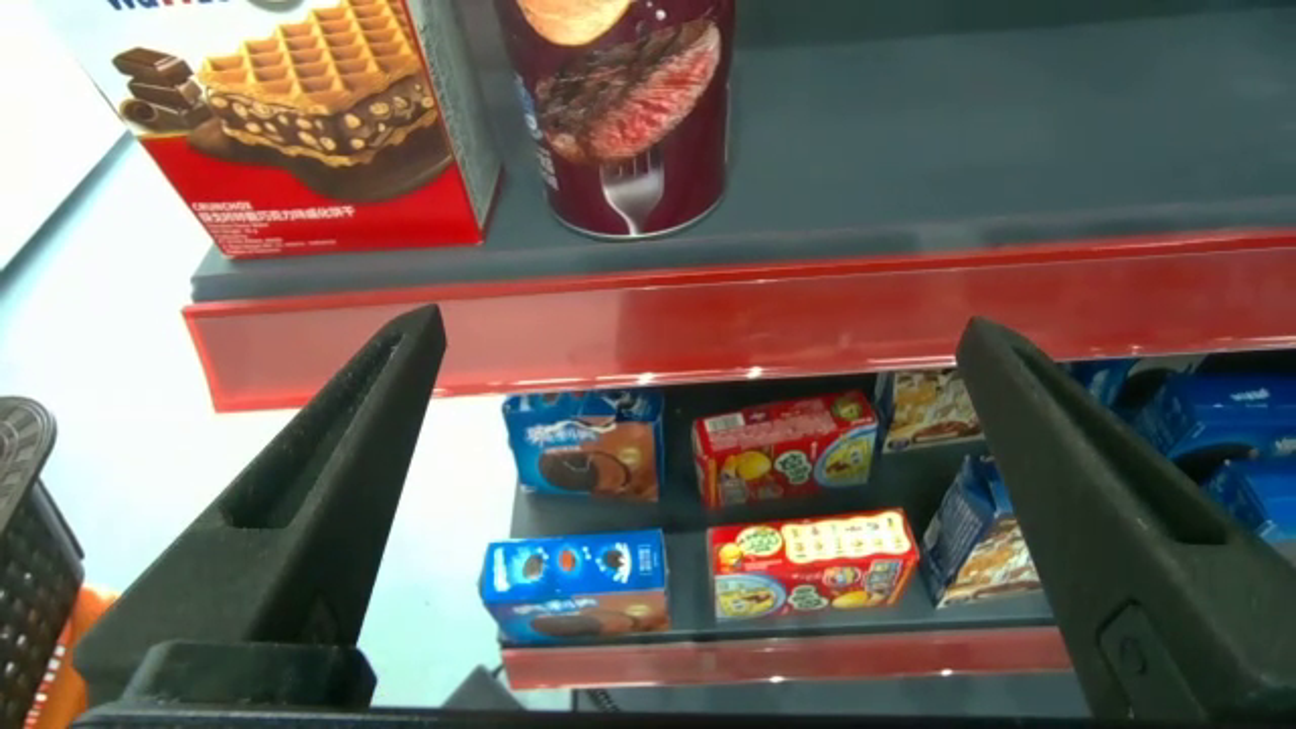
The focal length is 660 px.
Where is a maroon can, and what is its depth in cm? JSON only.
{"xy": [618, 59], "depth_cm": 17.8}
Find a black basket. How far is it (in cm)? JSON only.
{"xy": [37, 543], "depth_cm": 24.6}
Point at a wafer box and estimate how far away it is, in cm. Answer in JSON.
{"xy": [298, 102], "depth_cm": 18.5}
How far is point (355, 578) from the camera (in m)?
0.091
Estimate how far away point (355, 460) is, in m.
0.090
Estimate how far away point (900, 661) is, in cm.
48.1
